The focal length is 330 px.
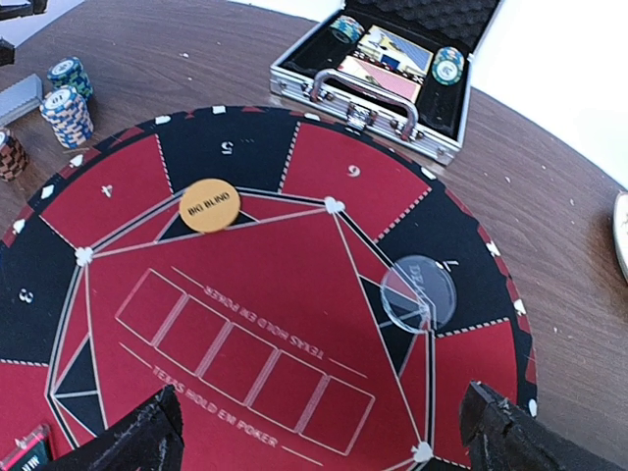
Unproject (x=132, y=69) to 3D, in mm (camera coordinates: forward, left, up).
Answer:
(329, 227, 200)

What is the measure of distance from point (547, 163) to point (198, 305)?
441 mm

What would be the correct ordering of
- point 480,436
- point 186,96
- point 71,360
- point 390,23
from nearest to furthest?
1. point 480,436
2. point 71,360
3. point 186,96
4. point 390,23

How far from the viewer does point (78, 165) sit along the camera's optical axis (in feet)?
0.829

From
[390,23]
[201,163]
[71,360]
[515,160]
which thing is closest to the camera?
[71,360]

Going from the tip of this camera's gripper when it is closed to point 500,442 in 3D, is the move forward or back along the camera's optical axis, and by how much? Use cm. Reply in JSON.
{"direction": "back", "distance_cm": 2.4}

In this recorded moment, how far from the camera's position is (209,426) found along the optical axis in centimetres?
18.0

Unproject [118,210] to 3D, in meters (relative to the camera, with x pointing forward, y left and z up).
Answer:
(0.240, 0.165, 0.018)

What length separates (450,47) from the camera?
37.6 cm

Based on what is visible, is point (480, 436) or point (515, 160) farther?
point (515, 160)

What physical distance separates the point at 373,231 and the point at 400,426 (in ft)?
0.499

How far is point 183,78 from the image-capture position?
328 mm

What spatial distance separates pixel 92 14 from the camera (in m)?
0.396

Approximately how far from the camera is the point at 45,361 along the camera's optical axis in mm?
173

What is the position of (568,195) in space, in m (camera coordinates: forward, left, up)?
(0.346, -0.324, 0.048)

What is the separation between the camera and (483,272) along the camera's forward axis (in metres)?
0.266

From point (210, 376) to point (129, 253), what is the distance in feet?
0.363

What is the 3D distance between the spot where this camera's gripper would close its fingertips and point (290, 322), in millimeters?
132

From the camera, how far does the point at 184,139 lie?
0.930 feet

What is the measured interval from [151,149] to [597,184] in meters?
0.582

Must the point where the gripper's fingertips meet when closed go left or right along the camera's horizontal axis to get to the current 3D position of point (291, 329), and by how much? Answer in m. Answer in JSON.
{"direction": "left", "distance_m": 0.020}

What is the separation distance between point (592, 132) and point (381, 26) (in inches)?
14.65

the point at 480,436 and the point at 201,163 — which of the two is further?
the point at 201,163

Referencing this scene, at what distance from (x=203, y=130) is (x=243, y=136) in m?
0.041

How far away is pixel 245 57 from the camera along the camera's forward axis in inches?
14.25

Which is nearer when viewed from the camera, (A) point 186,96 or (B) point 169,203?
(B) point 169,203

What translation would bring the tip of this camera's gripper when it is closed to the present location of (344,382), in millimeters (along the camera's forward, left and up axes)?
(116, -16, -46)
